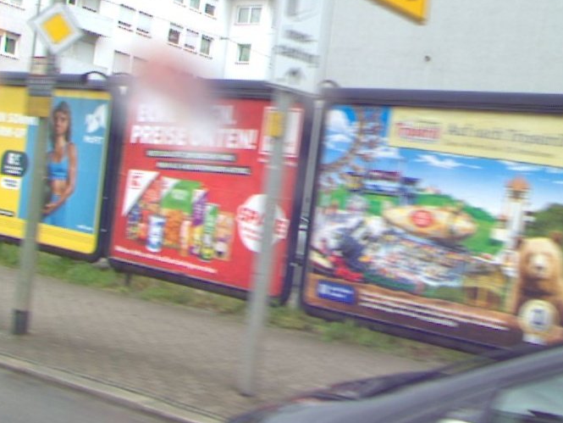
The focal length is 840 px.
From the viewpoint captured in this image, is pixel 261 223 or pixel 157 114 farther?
pixel 157 114

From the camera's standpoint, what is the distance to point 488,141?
9.40 meters

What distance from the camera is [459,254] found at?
9.49m

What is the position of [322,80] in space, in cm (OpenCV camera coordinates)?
(36, -107, 721)

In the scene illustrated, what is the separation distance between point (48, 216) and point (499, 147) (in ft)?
27.0

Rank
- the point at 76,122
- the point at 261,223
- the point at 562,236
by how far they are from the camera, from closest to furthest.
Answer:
the point at 562,236 < the point at 261,223 < the point at 76,122

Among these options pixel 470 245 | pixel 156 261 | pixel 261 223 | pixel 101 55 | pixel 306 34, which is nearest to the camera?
pixel 306 34

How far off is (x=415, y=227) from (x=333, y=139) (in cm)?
166

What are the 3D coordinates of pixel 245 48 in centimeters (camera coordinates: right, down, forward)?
(-259, -1202, 6550)

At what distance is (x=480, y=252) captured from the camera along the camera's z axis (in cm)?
935

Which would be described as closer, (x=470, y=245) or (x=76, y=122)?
(x=470, y=245)

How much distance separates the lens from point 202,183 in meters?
12.2

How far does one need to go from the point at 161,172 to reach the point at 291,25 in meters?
6.20

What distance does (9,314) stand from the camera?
10359mm

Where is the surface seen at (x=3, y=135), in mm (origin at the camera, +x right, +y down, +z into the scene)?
(-4892, -1289, 15459)

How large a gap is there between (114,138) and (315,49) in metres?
6.98

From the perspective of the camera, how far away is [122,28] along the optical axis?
56.2 metres

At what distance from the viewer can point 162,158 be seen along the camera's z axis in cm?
1277

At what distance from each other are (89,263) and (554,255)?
25.6ft

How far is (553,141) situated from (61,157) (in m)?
8.58

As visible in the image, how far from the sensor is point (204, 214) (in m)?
12.2

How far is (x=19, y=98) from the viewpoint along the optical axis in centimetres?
1522

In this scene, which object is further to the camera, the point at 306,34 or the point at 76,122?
the point at 76,122
